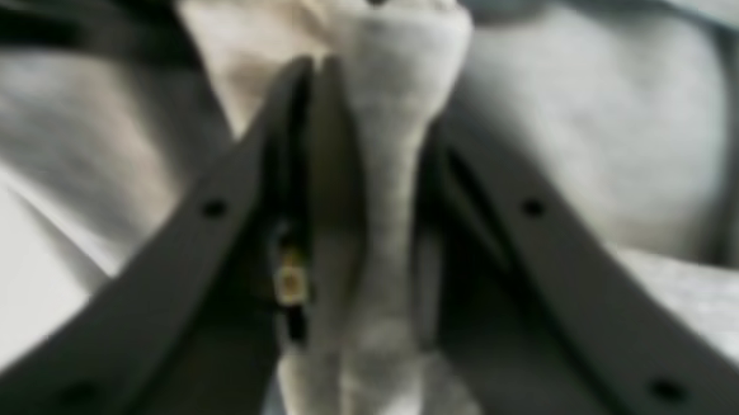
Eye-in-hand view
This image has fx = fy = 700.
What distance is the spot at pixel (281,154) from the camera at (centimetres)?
Approximately 9.8 centimetres.
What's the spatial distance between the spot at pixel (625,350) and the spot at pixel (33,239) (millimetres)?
Approximately 229 millimetres.
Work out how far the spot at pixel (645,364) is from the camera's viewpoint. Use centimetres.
Approximately 6.2 centimetres.
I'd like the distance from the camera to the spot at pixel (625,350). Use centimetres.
Approximately 6.3 centimetres.
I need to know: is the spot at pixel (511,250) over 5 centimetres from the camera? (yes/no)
Yes.
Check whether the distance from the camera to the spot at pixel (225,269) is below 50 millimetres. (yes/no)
No.
